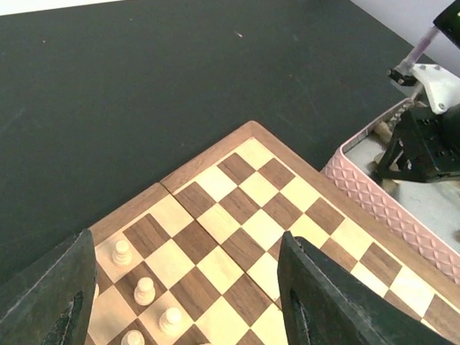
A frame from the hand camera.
Measure how far the pale pawn located at <144, 292> is from the gripper's fingertips. Reply in plain English. Distance from the fingertips to the pale pawn located at <144, 292>: 7.0 inches.
how far to the board located at <203, 232> from the fingertips
Reply in plain English. The gap between the jaw tips and the board located at <203, 232> is about 8.5 inches.
